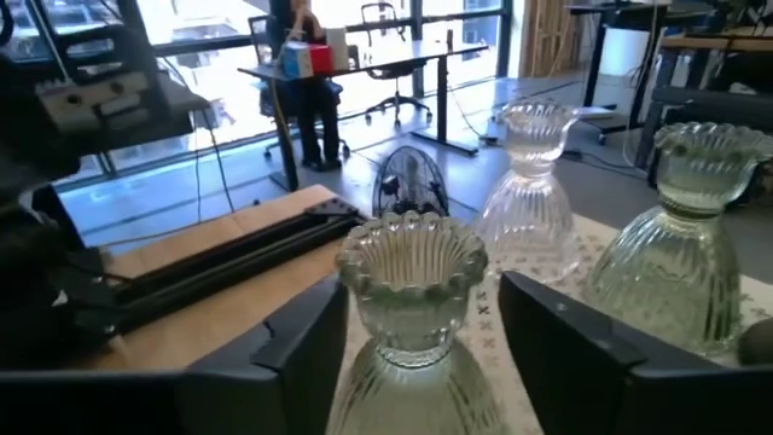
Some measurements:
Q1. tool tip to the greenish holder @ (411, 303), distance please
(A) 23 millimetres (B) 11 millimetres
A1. (B) 11 millimetres

